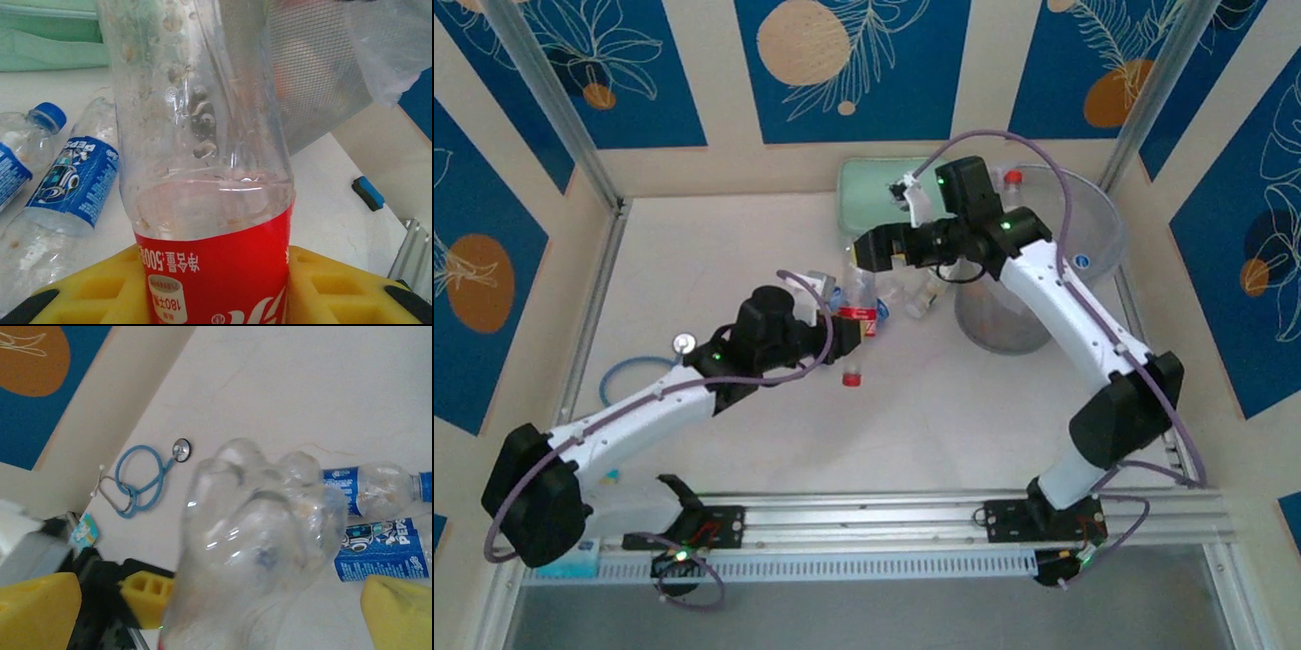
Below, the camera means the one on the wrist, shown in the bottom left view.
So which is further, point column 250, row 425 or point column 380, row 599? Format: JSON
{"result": "point column 250, row 425"}
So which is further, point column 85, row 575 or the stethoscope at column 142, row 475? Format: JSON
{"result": "stethoscope at column 142, row 475"}
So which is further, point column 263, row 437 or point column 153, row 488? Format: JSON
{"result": "point column 153, row 488"}
